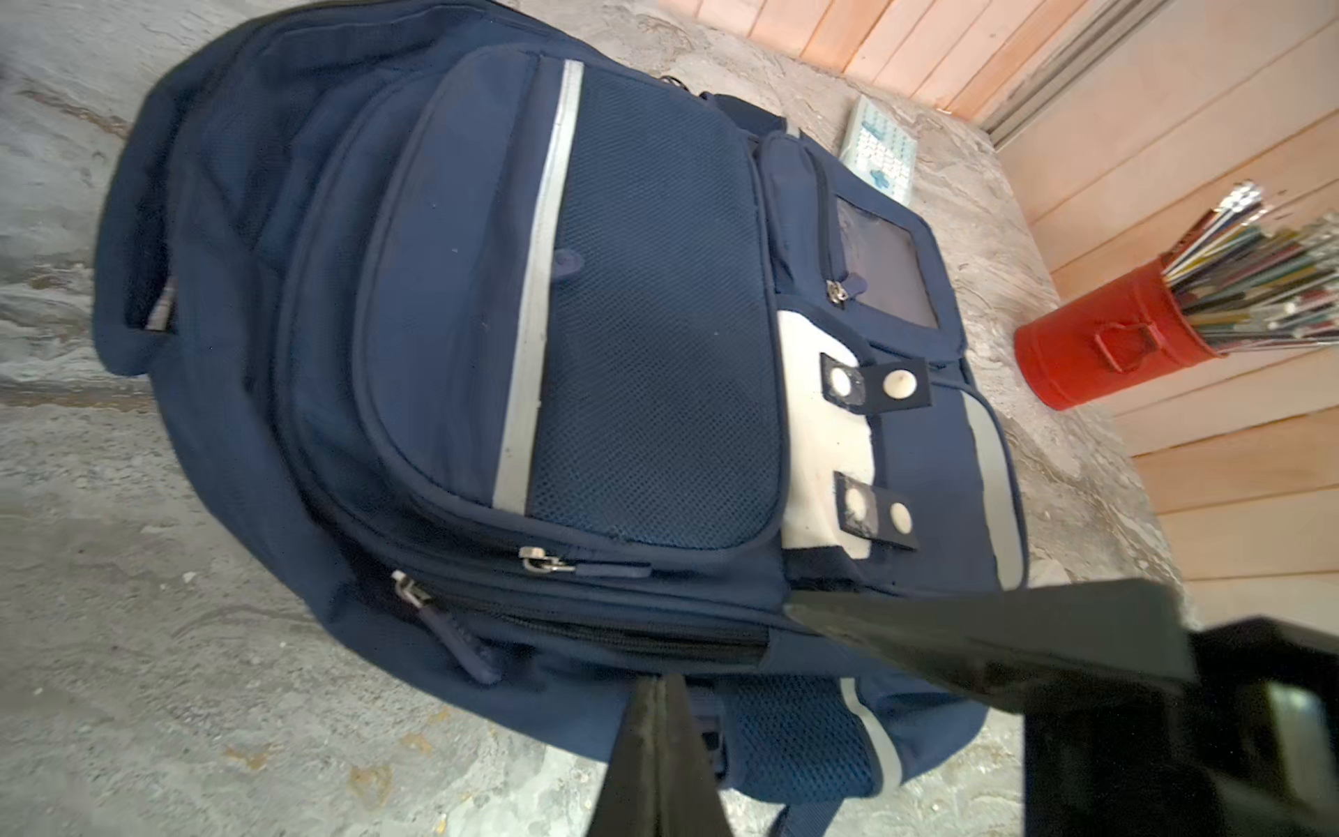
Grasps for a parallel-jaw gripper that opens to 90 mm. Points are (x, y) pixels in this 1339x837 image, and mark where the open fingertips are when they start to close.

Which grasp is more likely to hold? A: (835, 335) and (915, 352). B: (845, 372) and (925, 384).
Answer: B

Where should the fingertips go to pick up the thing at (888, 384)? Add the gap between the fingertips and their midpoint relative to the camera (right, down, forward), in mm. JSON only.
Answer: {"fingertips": [[883, 335], [904, 458]], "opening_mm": 67, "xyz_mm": [120, -18, 238]}

